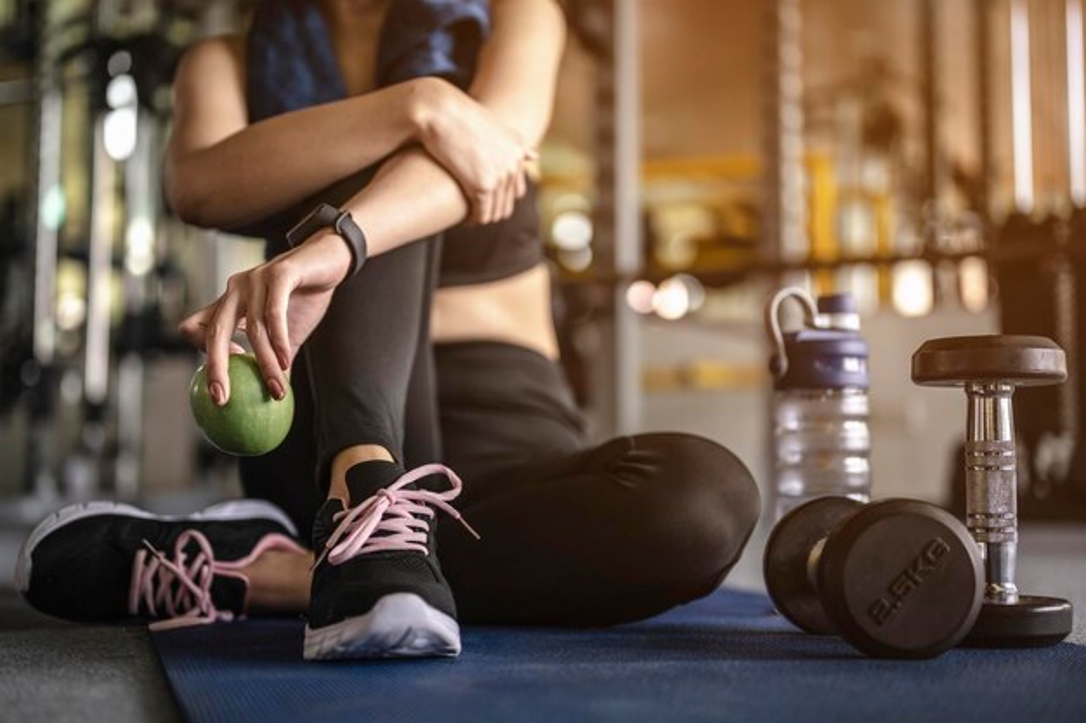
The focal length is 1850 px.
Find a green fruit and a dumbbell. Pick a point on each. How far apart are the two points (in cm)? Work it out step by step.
Green fruit: at (242, 410), depth ≈ 123.2 cm
Dumbbell: at (996, 474), depth ≈ 131.4 cm
Gap across the image ≈ 52.6 cm
Depth gap = 131.4 - 123.2 = 8.2 cm
Total distance = √(gap across the image² + depth gap²) = √(52.6² + 8.2²) = 53.2 cm
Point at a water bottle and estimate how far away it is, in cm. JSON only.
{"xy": [819, 401], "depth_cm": 173.6}
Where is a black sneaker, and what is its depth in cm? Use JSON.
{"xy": [148, 562], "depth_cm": 147.9}
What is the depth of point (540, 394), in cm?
155.5
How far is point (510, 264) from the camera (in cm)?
154.5
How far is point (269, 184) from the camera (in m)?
1.42
